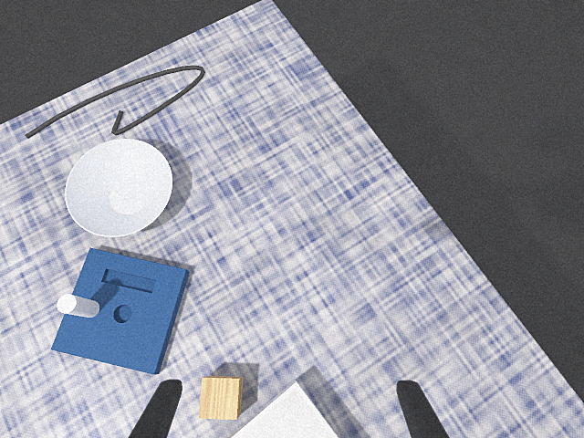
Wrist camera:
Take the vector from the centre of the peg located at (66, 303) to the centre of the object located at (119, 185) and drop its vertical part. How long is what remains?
approximately 0.118 m
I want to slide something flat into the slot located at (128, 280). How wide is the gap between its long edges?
approximately 0.013 m
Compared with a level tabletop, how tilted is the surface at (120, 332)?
approximately 0°
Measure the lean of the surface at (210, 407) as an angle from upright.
approximately 90°
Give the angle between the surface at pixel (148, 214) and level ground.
approximately 41°
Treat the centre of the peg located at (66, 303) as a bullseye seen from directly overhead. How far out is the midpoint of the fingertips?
approximately 0.189 m
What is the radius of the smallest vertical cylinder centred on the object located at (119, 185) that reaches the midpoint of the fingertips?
approximately 0.233 m
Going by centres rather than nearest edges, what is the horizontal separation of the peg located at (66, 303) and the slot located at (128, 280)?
approximately 0.041 m
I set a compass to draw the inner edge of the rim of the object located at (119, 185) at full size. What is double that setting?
approximately 0.101 m
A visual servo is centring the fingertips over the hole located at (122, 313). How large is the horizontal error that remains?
approximately 0.159 m
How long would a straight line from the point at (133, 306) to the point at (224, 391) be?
approximately 0.117 m
